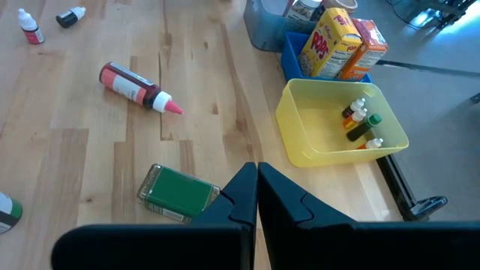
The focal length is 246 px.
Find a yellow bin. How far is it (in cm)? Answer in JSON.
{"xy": [300, 142], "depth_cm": 33.4}
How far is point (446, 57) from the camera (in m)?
2.188
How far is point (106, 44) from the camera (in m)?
0.387
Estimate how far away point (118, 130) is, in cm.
32.2
